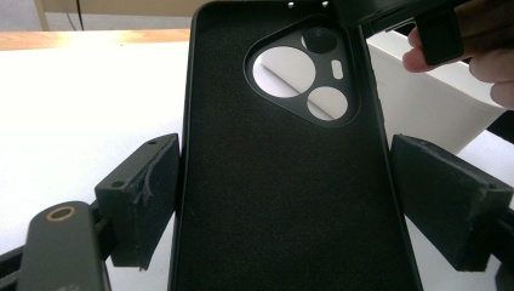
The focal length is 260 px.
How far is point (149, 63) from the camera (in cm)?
32.1
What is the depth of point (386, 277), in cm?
7.6
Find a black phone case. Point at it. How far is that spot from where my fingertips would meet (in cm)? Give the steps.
Where the fingertips would meet: pixel (280, 150), depth ~ 11.2 cm
Black phone case: pixel (290, 222), depth ~ 8.0 cm
Ahead = object depth - fingertip depth = 8.0 - 11.2 = -3.2 cm
Right of the fingertips ~ 0.0 cm
Down from the fingertips ~ 2.1 cm
Total distance = sqrt(ahead**2 + right**2 + down**2) = sqrt((-3.2)**2 + 0.0**2 + 2.1**2) = 3.8 cm
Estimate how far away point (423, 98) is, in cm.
22.5
